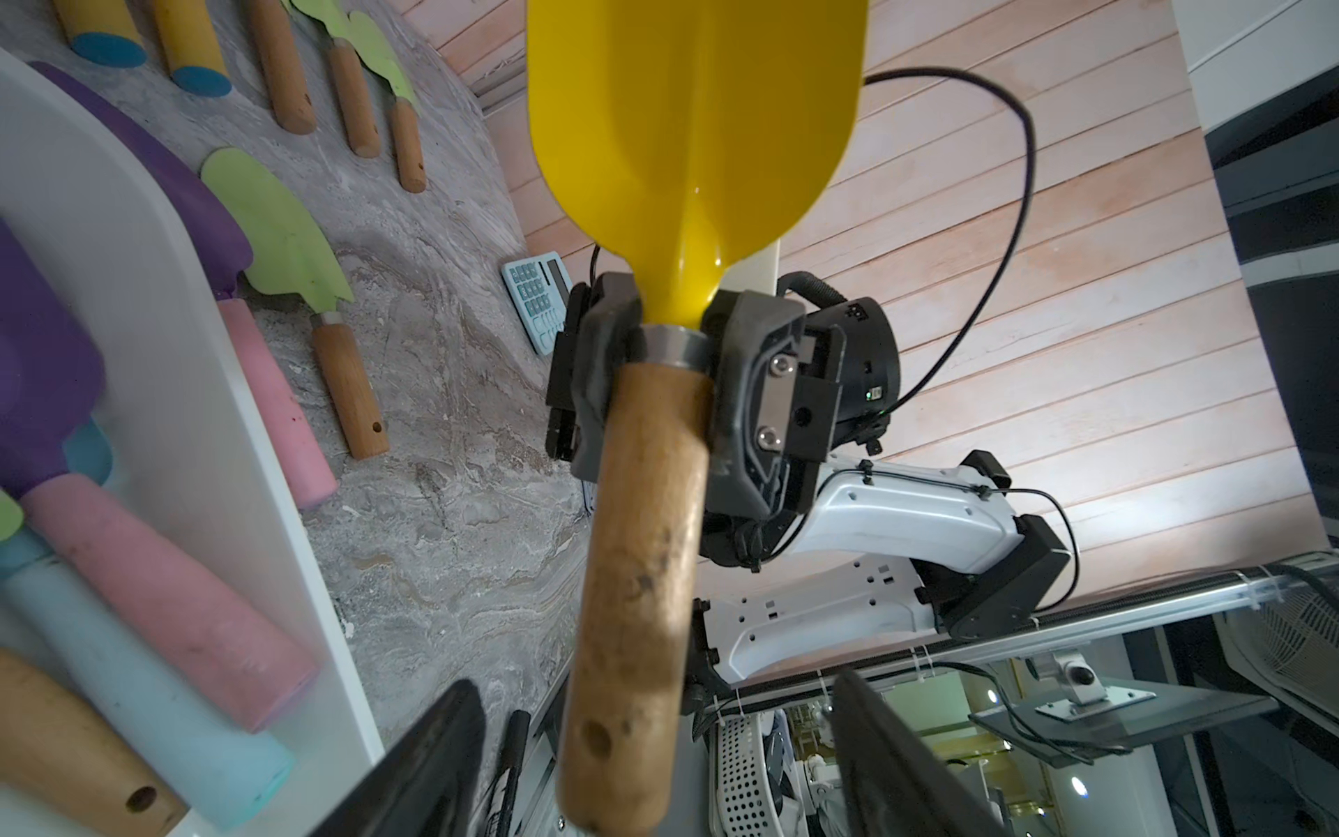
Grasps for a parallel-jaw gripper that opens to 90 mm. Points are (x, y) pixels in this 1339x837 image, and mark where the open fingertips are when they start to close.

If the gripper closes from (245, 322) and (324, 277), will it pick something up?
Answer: No

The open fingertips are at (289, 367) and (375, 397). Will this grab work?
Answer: Yes

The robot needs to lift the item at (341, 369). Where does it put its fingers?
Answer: [[308, 432], [388, 423]]

